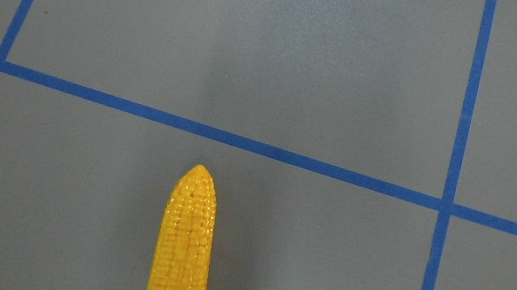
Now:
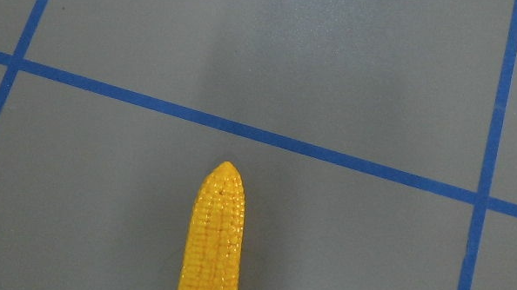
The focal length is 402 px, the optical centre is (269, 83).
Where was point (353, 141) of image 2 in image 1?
[324, 147]
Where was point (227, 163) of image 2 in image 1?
[200, 166]
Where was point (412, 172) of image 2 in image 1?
[381, 178]
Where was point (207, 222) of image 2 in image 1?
[177, 223]
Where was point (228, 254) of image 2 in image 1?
[197, 255]
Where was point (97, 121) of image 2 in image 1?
[75, 124]
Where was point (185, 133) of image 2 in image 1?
[162, 136]
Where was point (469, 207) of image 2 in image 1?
[434, 213]
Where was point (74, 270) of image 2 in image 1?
[48, 268]
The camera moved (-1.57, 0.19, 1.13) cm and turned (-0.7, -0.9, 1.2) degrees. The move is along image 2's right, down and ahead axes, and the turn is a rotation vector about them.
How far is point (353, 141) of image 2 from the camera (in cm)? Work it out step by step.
Same point in image 1: (324, 147)
Lens distortion: small
Corrected for the turn = (324, 147) rotated by (0.7, 0.9, -1.2) degrees = (332, 141)
Parallax in x = 332 - 353 = -21 px
Pixels from centre = 332 - 269 = 63 px
Depth = (focal length · move right - pixels from centre · move ahead) / parallax = (402 · (-1.57) - 63 · 1.13) / (-21) = (-631.14 - 71.19) / (-21) = -702.33 / (-21) = 33.4 cm
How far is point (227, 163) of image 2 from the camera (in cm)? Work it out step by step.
Same point in image 1: (200, 166)
Lens distortion: small
Corrected for the turn = (200, 166) rotated by (0.7, 0.9, -1.2) degrees = (208, 162)
Parallax in x = 208 - 227 = -19 px
Pixels from centre = 208 - 269 = -61 px
Depth = (focal length · move right - pixels from centre · move ahead) / parallax = (402 · (-1.57) - (-61) · 1.13) / (-19) = (-631.14 - (-68.93)) / (-19) = -562.21 / (-19) = 29.6 cm
